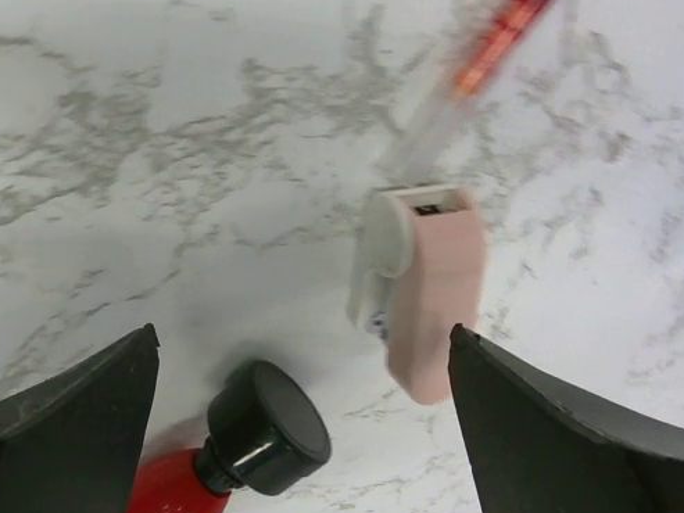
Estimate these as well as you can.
Give the 3D distance separating the point at (544, 254) and the point at (182, 419). Report lengths in mm. Reply in plain English.

The distance from the point at (544, 254) to the point at (182, 419) is 158 millimetres.

Camera distance of the point at (182, 419) in mm? Reply in plain English.

The depth of the point at (182, 419) is 192 millimetres.

Not the pixel distance, the real one: how far is the point at (375, 99) from the point at (53, 409) in mm? Reply in plain English.

The direct distance between the point at (375, 99) and the point at (53, 409) works out to 110 millimetres.

Out of the point at (53, 409) and the point at (519, 180), which is closer in? Reply in plain English.

Looking at the point at (53, 409) and the point at (519, 180), the camera sits closer to the point at (53, 409).

Estimate how far from the lens the point at (544, 254) is. Report lengths in mm. Reply in plain English.

In camera coordinates, the point at (544, 254) has a depth of 228 millimetres.

